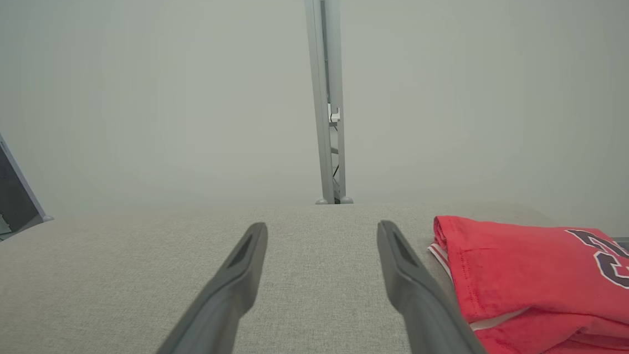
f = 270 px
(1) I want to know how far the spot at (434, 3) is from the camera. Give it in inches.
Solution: approximately 25.5 inches
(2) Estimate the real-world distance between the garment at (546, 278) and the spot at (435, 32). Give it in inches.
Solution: approximately 24.3 inches
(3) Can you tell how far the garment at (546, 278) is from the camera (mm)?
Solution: approximately 234 millimeters
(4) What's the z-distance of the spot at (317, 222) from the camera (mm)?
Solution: approximately 455 millimeters
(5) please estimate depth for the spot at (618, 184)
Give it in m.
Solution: approximately 0.726 meters
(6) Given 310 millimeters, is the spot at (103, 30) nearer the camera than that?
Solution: no
